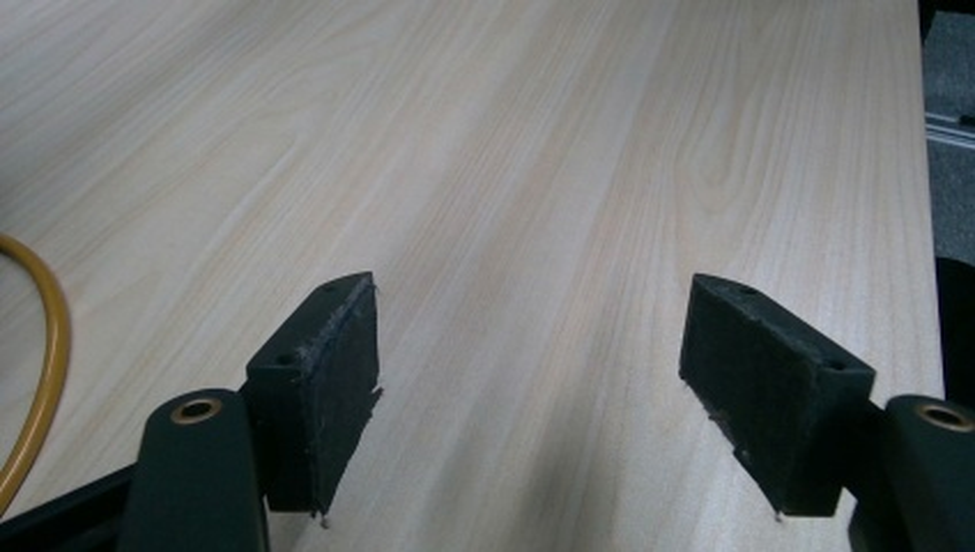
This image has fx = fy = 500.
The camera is 13.8 cm above the tabletop.
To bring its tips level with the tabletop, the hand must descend 3.8 cm.
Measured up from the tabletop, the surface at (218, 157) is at 0.0 cm.
